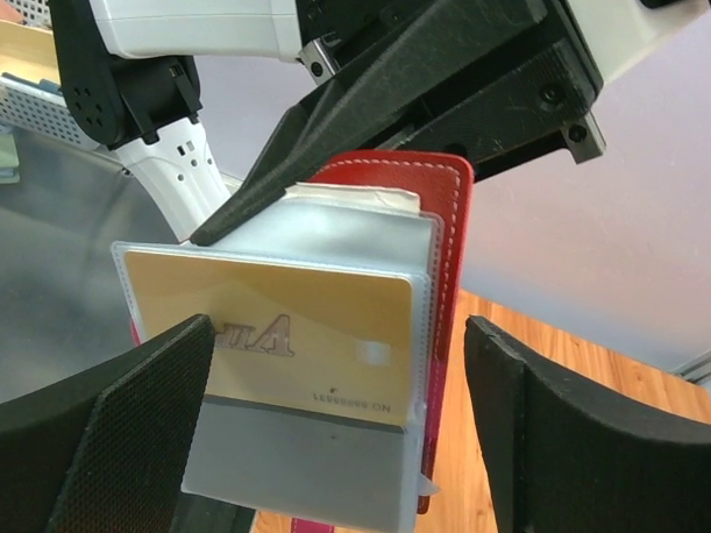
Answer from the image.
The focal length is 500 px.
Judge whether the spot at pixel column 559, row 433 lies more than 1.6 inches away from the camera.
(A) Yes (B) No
(A) Yes
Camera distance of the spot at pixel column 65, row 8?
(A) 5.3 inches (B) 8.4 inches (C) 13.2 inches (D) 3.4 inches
(C) 13.2 inches
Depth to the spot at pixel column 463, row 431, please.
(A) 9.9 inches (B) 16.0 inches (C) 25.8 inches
(C) 25.8 inches
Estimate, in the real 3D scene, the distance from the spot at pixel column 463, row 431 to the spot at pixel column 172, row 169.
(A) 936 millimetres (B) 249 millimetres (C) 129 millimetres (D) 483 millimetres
(D) 483 millimetres
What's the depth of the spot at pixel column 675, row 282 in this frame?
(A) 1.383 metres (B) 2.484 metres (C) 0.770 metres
(C) 0.770 metres
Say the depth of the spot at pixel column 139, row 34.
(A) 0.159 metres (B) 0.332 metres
(B) 0.332 metres
